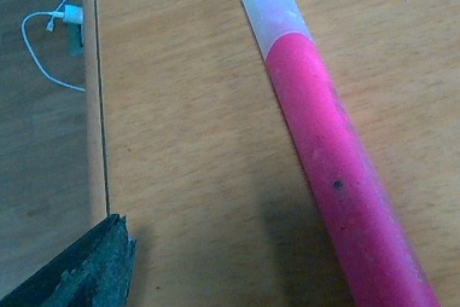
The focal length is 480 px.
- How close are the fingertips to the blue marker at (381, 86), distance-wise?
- I'd need a view that shows the blue marker, and this one doesn't.
- Can you see the slim bright pink marker? Answer yes or no.
- yes
